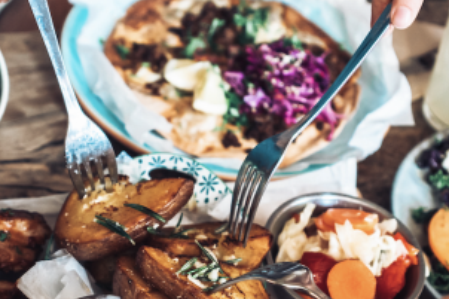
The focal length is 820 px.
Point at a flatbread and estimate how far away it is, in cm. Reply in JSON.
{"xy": [170, 40], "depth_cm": 73.5}
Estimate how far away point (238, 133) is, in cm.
67.4
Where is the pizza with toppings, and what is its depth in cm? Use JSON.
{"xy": [229, 70], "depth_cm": 71.5}
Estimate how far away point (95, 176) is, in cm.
53.2
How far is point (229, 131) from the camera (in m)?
0.664
